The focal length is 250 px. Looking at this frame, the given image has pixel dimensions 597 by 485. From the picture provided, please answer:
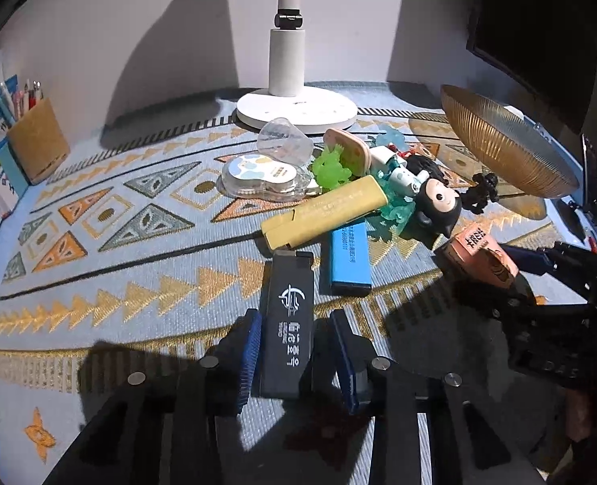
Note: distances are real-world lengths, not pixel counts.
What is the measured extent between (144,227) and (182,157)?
0.098 metres

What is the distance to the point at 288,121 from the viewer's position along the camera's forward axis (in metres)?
0.201

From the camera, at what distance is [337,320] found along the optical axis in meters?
0.107

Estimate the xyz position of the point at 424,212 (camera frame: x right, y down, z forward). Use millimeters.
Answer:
(89, -22, 157)

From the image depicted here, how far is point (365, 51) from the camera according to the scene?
0.322m

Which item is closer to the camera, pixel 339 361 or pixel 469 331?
pixel 339 361

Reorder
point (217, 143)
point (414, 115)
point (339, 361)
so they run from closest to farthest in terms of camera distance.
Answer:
point (339, 361), point (217, 143), point (414, 115)

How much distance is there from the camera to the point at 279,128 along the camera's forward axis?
19.6 cm

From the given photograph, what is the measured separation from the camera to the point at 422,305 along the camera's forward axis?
13.6 cm

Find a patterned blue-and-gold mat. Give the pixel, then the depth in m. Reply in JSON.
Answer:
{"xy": [96, 266], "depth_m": 0.140}

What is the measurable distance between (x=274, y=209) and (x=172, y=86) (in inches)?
12.12

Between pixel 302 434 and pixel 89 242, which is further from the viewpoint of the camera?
pixel 89 242

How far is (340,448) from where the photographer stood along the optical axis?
0.281ft

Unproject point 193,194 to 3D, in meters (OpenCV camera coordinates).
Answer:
(-0.087, -0.041, 0.189)

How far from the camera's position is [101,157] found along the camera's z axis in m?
0.239

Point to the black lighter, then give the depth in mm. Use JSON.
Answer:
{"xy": [286, 326], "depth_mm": 119}

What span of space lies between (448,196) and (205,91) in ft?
1.218

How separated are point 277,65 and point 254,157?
17.5cm

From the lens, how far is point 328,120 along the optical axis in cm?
24.9
